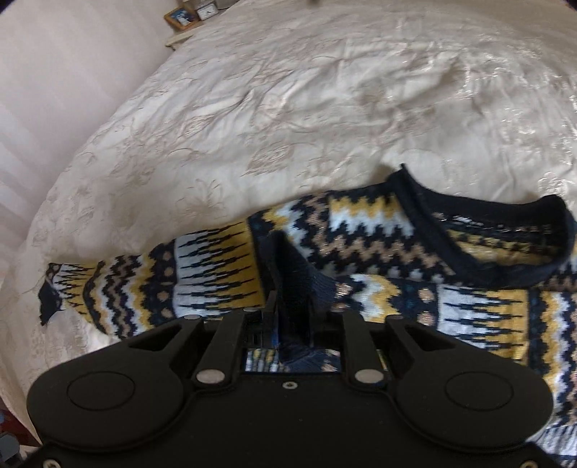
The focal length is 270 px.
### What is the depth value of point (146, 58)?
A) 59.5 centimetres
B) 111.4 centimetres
B)

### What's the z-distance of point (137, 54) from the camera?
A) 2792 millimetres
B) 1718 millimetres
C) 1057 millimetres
C)

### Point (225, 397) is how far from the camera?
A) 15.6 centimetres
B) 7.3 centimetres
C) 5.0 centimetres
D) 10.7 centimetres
C)

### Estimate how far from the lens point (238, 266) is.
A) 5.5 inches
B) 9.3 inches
B)

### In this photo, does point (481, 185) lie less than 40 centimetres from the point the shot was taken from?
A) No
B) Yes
B)

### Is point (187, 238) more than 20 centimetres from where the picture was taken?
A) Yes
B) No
A)

